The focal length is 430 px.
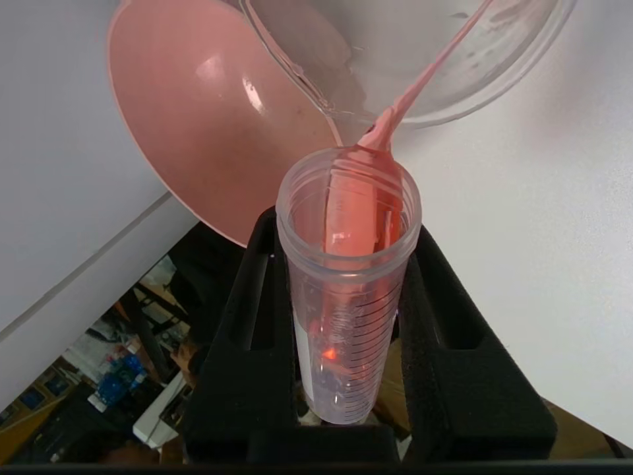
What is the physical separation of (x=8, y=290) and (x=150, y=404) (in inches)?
49.17

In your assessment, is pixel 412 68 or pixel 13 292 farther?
pixel 13 292

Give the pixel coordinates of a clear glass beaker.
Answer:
[481, 85]

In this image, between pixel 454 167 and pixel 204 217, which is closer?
pixel 454 167

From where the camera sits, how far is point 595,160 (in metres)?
0.20

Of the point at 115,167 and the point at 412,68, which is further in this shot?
the point at 115,167

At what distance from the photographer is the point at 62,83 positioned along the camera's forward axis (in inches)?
10.54

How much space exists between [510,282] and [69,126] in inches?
12.44

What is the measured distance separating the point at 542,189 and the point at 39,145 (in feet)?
1.01

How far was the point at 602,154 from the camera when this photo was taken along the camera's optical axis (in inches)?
7.69

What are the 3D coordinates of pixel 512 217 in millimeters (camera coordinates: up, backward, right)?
(11, -244, 111)

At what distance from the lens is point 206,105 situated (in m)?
0.26

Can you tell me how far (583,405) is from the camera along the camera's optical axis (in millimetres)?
322

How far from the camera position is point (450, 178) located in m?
0.25

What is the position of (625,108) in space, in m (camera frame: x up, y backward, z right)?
(0.054, -0.178, 0.128)

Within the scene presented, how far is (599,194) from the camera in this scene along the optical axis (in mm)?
208

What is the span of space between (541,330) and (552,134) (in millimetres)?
150

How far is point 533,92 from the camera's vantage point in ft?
0.63
